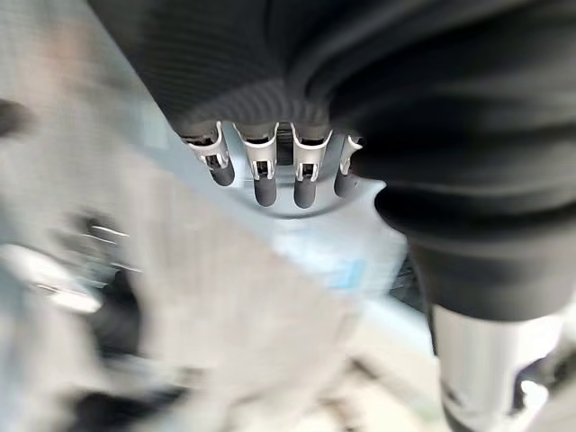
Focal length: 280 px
What's the distance to the surface at (487, 353) from the camera position?
Answer: around 2.7 inches
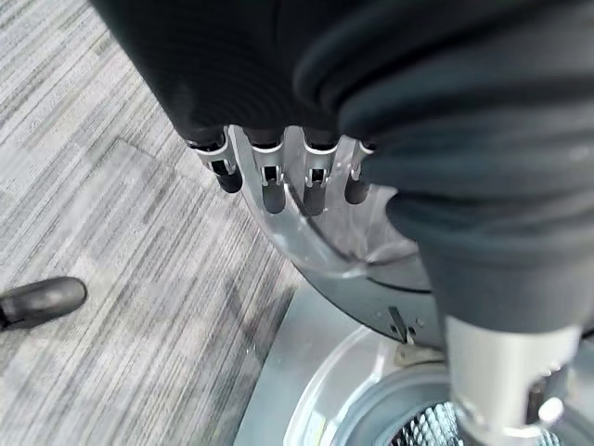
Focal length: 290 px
What's the distance to the surface at (389, 371) from the camera position?
Answer: around 13.3 inches
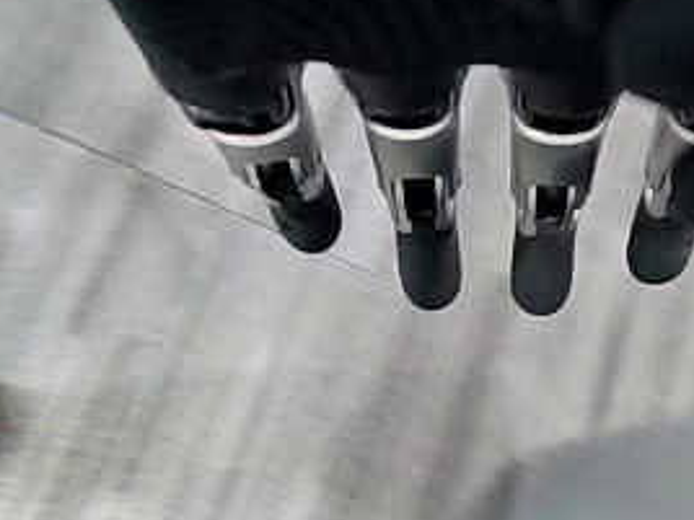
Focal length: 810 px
What's the distance to the surface at (182, 14) from the camera position?
Answer: around 3.7 inches
